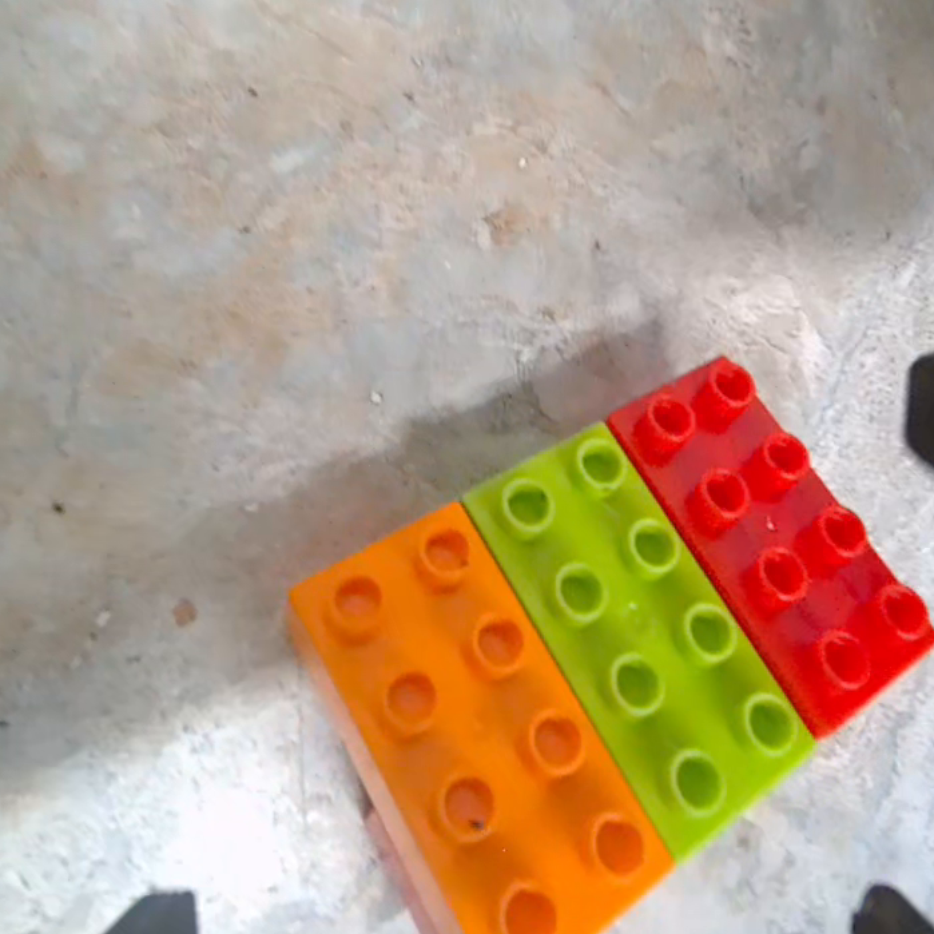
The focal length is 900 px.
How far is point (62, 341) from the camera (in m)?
0.132
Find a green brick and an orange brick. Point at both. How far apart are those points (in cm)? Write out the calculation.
Green brick: pixel (676, 691), depth ≈ 14.2 cm
Orange brick: pixel (533, 853), depth ≈ 12.8 cm
Gap in the image plane ≈ 2.9 cm
Depth gap = 14.2 − 12.8 = 1.4 cm
Distance = √(gap in the image plane² + depth gap²) = √(2.9² + 1.4²) = 3.2 cm
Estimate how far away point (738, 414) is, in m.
0.165
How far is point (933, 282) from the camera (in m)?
0.223
